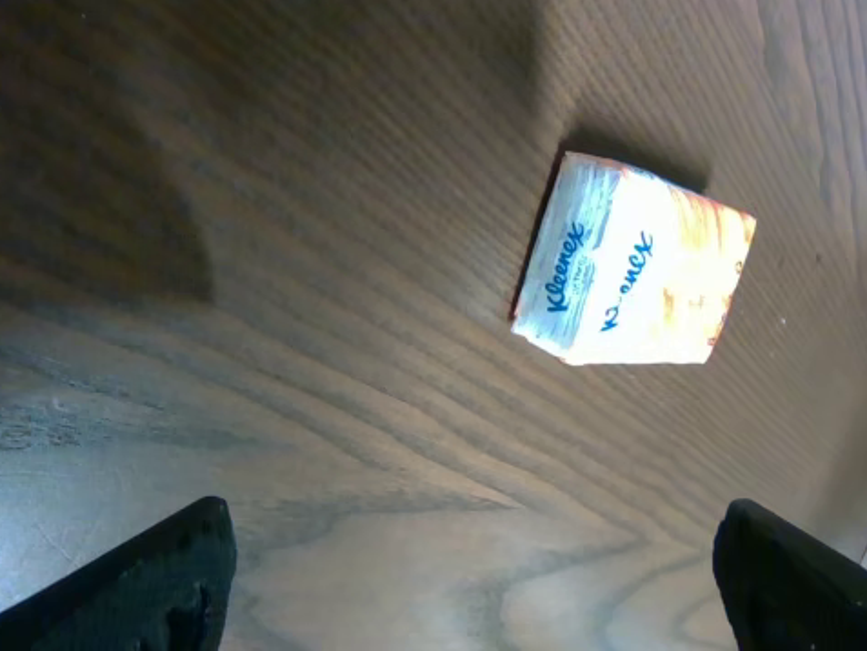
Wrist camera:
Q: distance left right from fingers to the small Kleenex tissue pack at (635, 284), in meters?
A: From here, 0.045 m right.
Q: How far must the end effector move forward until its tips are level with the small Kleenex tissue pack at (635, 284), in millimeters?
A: Looks like 76 mm.
